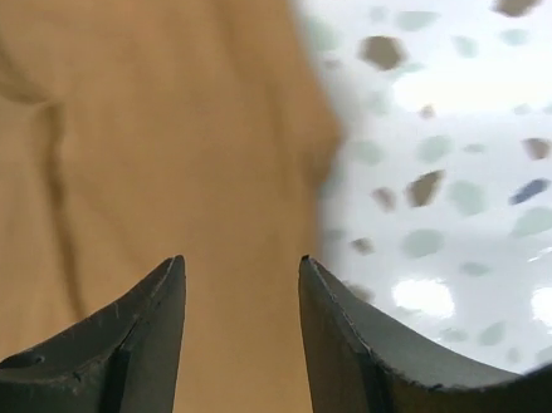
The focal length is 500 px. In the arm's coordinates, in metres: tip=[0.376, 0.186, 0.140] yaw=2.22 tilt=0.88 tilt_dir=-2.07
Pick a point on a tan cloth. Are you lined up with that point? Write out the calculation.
Tan cloth: at (152, 121)
Where the gripper would land if lowered straight down: (347, 222)
Gap right in the image ≈ -0.118 m
Gap up in the image ≈ 0.057 m
Image right, in the arm's axes = (cos(yaw), sin(yaw)) = (cos(2.22), sin(2.22)) = (-0.605, 0.797)
Image up, in the arm's axes = (-sin(yaw), cos(yaw)) = (-0.797, -0.605)
Move = gap right × image right + gap up × image up = -0.118 × (-0.605, 0.797) + 0.057 × (-0.797, -0.605) = (0.026, -0.129) m
Goal = tip + move = (0.376, 0.186) + (0.026, -0.129) = (0.402, 0.057) m
Length of the move = √(0.026² + (-0.129)²) = 0.132 m
Lined up (within 0.02 m)? 0.132 ≥ 0.02, so no
